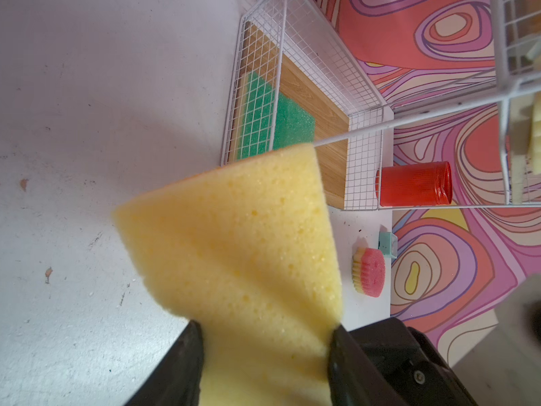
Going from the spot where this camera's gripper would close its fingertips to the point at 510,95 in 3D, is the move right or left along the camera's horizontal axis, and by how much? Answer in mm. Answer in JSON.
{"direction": "right", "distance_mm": 114}

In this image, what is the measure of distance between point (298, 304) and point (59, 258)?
7.52 inches

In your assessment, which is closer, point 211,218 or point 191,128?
point 211,218

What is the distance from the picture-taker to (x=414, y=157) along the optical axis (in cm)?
76.4

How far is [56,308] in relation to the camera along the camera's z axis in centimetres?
16.5

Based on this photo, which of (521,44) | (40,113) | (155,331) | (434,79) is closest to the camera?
(521,44)

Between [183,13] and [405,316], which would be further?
[405,316]

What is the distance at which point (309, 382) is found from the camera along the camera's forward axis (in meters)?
0.08

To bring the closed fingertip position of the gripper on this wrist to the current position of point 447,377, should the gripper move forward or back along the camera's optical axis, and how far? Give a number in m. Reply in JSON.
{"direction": "forward", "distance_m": 0.034}

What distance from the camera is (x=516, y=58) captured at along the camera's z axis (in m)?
0.11

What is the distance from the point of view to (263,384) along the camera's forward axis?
0.08m

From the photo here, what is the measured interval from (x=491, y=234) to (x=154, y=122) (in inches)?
31.48

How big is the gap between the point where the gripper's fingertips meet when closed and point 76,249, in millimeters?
170

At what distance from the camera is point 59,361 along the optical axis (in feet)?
0.55

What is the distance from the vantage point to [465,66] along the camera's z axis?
61.3 centimetres

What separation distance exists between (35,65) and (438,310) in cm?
89.5

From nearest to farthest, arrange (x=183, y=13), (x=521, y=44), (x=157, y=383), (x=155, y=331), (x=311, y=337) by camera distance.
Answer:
(x=157, y=383) → (x=311, y=337) → (x=521, y=44) → (x=155, y=331) → (x=183, y=13)

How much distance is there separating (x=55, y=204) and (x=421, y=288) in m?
0.84

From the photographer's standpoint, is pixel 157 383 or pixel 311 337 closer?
pixel 157 383

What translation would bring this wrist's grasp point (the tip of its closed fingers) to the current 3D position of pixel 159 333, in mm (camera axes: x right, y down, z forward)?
(-105, 69, 122)

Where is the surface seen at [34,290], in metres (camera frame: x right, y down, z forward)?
(-0.169, 0.058, 0.157)

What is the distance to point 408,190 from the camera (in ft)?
1.87

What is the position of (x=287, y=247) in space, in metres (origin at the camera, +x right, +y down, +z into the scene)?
(0.006, 0.014, 0.077)

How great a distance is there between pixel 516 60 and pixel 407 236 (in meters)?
0.72

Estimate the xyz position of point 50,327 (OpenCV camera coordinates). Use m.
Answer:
(-0.163, 0.086, 0.163)

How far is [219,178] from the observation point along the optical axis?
7.2cm

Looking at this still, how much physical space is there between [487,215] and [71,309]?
0.85 metres
